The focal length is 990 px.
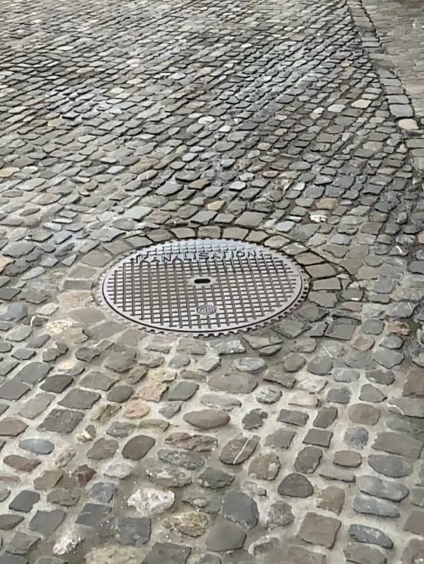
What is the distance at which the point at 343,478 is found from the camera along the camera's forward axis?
2.45 meters

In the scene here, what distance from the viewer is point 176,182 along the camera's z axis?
13.7 ft

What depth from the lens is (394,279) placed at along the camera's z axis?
11.1 feet

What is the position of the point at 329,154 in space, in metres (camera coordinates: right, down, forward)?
(0.53, -0.57, 4.41)

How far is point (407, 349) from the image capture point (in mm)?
2991

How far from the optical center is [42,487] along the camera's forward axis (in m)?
2.43

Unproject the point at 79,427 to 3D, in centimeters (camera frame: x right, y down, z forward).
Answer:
(-35, 37, 265)

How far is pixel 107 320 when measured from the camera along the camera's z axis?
3172 mm

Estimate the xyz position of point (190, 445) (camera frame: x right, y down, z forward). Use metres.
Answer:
(-0.05, 0.41, 2.57)

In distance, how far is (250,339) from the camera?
10.1 feet

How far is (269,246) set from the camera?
3.63 meters

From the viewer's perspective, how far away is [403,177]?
414 centimetres
